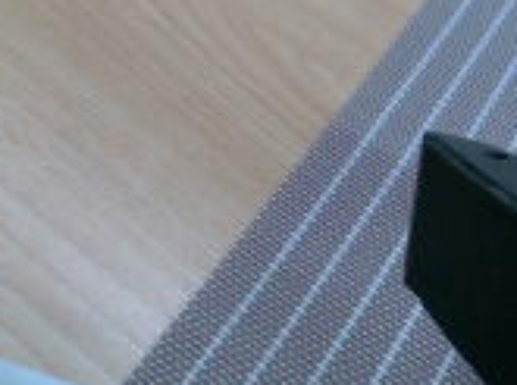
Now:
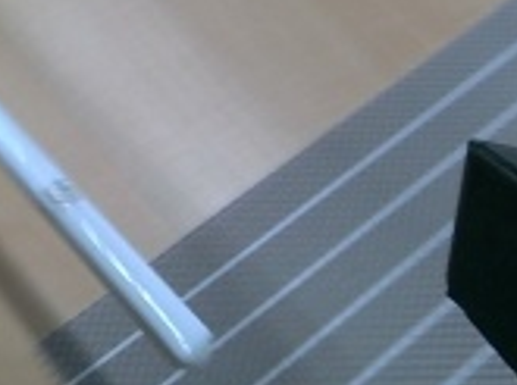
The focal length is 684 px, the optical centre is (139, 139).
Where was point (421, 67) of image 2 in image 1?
[148, 357]
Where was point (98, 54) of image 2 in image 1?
out of view
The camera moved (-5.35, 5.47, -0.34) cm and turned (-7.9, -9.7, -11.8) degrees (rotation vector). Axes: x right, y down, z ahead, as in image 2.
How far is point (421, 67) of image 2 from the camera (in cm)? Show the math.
Same point in image 1: (148, 357)
Lens distortion: small
With the camera's turn undone = (148, 357) rotated by (7.9, 9.7, 11.8) degrees = (228, 268)
Disparity in y = 268 − 67 = 201 px
Pixels from centre = 268 − 139 = 129 px
Depth = (focal length × move down − pixels from centre × move ahead) ÷ disparity = (684 × 5.47 − 129 × (-0.34)) ÷ 201 = (3741.48 − (-43.86)) ÷ 201 = 3785.34 ÷ 201 = 18.8 cm
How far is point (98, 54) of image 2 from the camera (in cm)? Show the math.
Same point in image 1: out of view, so can't triangulate
Depth ≈ 19.1 cm
